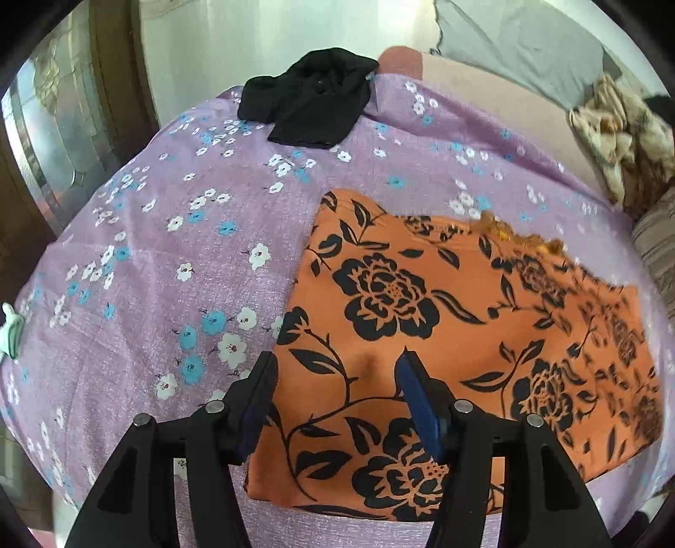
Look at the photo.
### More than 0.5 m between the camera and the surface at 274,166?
No.

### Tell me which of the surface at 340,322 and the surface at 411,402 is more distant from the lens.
surface at 340,322

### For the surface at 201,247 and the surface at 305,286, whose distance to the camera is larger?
surface at 201,247

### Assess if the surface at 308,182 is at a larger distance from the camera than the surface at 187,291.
Yes.

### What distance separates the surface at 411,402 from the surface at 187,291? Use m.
0.201

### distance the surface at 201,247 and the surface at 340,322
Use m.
0.170

